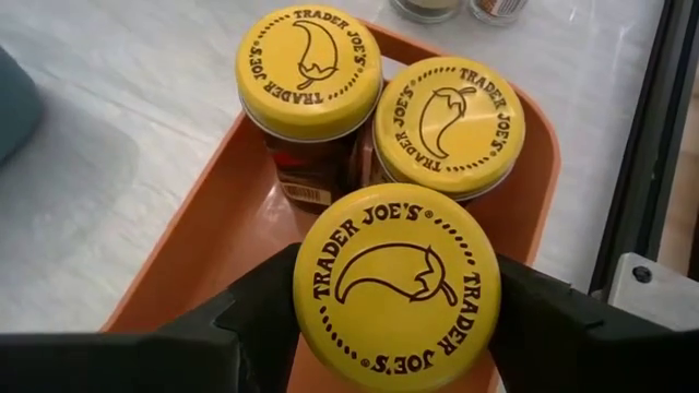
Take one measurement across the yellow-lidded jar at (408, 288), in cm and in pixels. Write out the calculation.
True size ≈ 4.6 cm
Edges: (293, 288), (500, 288)
Apparent size = 500 − 293 = 207 px
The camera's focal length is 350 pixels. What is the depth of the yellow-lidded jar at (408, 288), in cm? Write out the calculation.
Distance = focal length × true size / apparent size = 350 × 4.6 / 207 = 7.8 cm
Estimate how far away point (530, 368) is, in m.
0.07
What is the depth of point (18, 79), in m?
0.19
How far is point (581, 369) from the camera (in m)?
0.06
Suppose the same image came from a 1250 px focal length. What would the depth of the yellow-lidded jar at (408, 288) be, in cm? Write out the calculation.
Distance = focal length × true size / apparent size = 1250 × 4.6 / 207 = 27.8 cm
